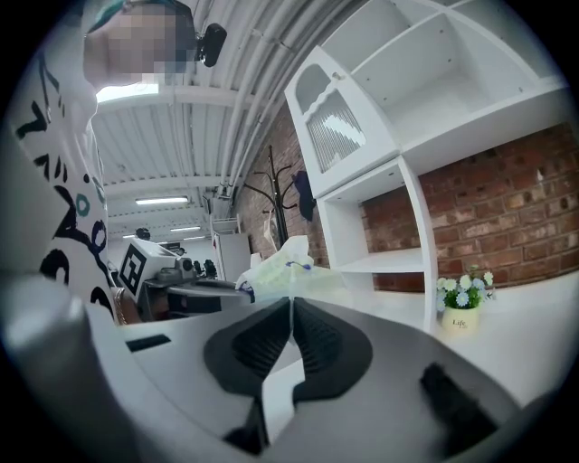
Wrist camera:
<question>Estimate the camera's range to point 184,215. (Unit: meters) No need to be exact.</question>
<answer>3.5 meters</answer>
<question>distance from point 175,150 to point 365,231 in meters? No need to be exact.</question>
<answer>2.9 meters</answer>
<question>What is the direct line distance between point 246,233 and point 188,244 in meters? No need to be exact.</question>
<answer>2.7 meters</answer>
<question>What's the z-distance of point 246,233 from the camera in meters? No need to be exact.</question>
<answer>2.4 meters</answer>
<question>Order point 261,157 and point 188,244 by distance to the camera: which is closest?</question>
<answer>point 261,157</answer>
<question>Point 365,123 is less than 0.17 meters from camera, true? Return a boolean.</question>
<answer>false</answer>
